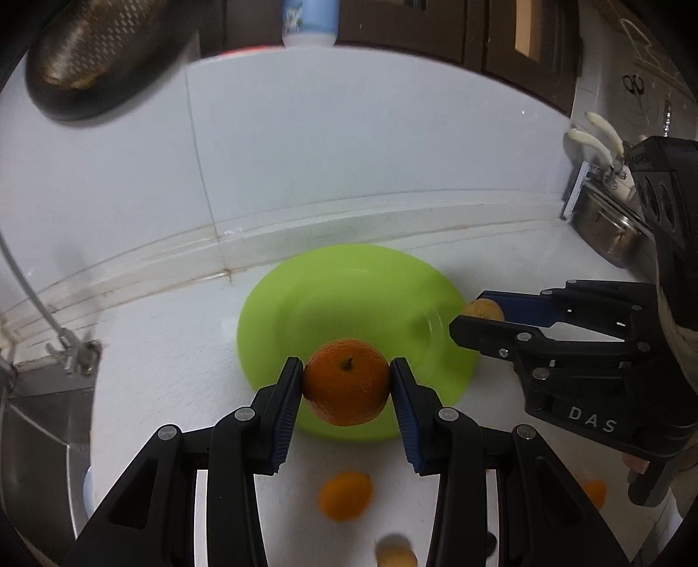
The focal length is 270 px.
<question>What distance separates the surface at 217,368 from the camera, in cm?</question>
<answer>21.6 cm</answer>
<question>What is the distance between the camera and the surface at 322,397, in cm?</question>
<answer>9.9 cm</answer>
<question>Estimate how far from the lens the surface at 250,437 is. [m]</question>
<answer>0.069 m</answer>
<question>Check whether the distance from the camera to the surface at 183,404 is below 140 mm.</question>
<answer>no</answer>
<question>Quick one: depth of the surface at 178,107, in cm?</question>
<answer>16.8 cm</answer>
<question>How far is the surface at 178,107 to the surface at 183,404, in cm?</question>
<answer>27.3 cm</answer>
